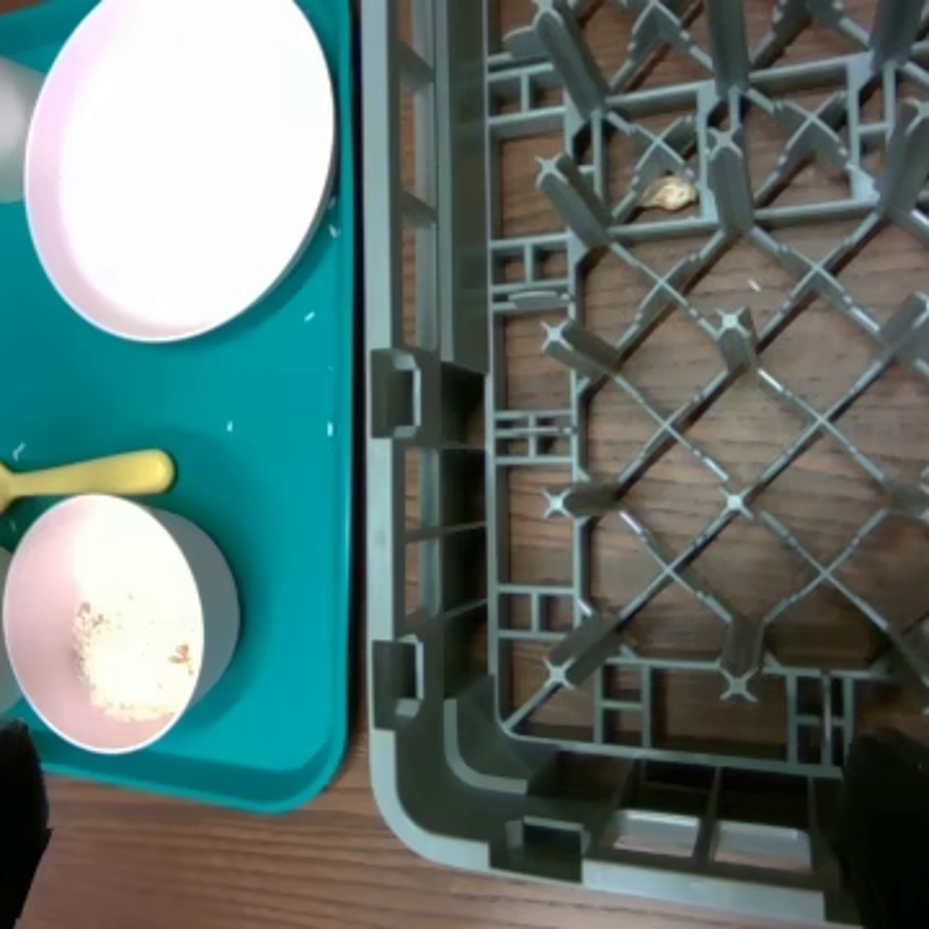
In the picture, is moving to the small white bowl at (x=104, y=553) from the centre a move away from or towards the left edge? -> towards
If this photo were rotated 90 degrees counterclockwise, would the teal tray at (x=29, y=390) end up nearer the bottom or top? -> bottom
